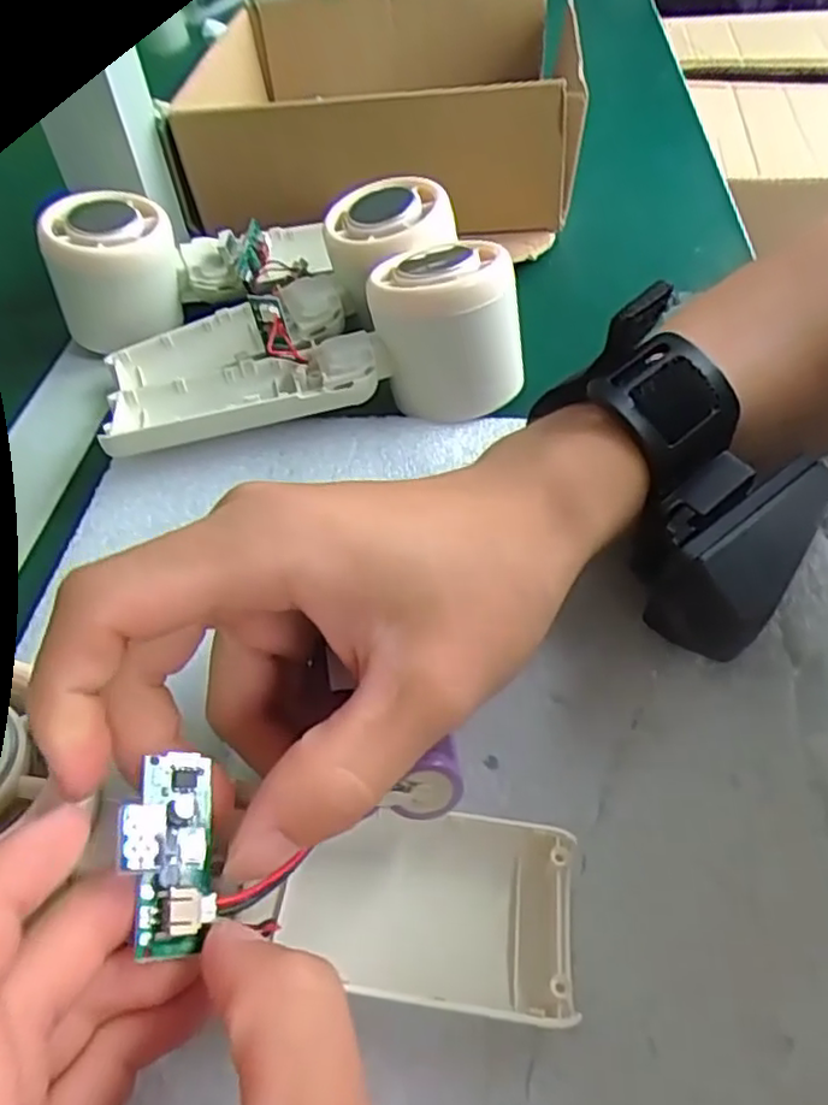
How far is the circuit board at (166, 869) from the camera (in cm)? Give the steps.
Endpoints: (165, 753), (170, 959)
Physical size ≈ 4.1 cm
Size in the image = √((170 − 165)² + (959 − 753)²) = 206 px
Focal length ≈ 760 px
Distance = focal length × physical size ÷ size in the image = 760 × 4.1 ÷ 206 = 15.1 cm
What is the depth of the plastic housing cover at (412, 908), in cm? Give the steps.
Endpoints: (244, 916), (572, 965)
Physical size ≈ 7.8 cm
Size in the image = √((572 − 244)² + (965 − 916)²) = 332 px
Distance = focal length × physical size ÷ size in the image = 760 × 7.8 ÷ 332 = 17.9 cm
